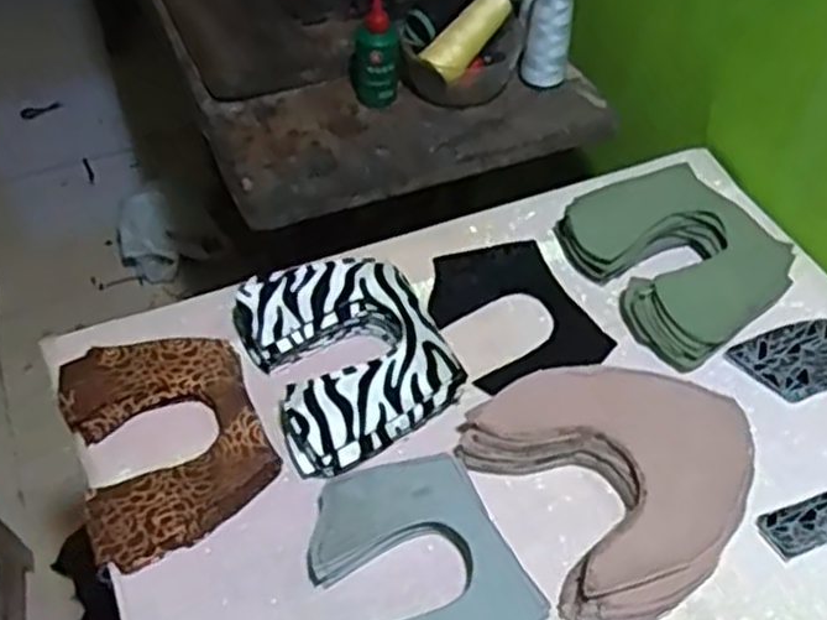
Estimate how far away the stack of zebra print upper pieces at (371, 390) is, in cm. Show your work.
Edges: (290, 267), (373, 459)
Physical size ≈ 15.7 cm
Apparent size = √((373 - 290)² + (459 - 267)²) = 209 px
Focal length ≈ 900 px
Depth = focal length · physical size / apparent size = 900 · 15.7 / 209 = 67.6 cm
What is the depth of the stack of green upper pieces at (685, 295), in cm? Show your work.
Edges: (591, 190), (725, 345)
Physical size ≈ 16.6 cm
Apparent size = √((725 - 591)² + (345 - 190)²) = 205 px
Depth = focal length · physical size / apparent size = 900 · 16.6 / 205 = 72.9 cm
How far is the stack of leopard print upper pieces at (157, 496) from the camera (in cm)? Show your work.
Edges: (107, 346), (190, 546)
Physical size ≈ 15.6 cm
Apparent size = √((190 - 107)² + (546 - 346)²) = 217 px
Depth = focal length · physical size / apparent size = 900 · 15.6 / 217 = 64.7 cm
